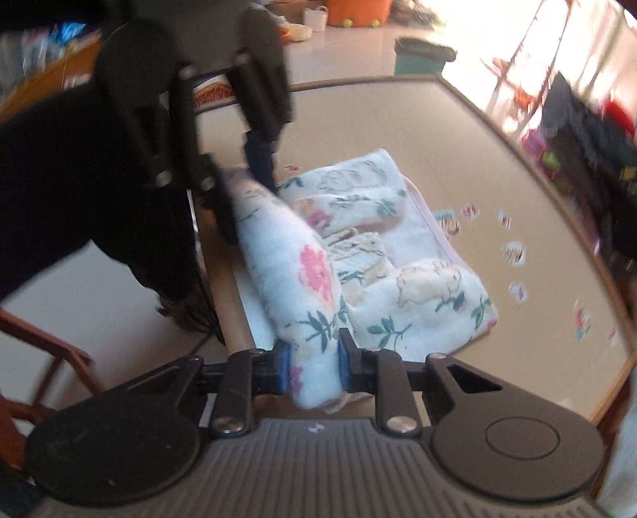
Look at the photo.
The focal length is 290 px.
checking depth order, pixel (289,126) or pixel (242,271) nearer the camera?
Pixel (242,271)
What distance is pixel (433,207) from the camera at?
27.7 cm
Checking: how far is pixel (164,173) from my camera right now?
13.5 cm
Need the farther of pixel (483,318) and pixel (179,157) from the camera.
Pixel (483,318)
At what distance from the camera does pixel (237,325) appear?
21.1 cm
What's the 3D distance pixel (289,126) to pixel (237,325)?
23.6 cm
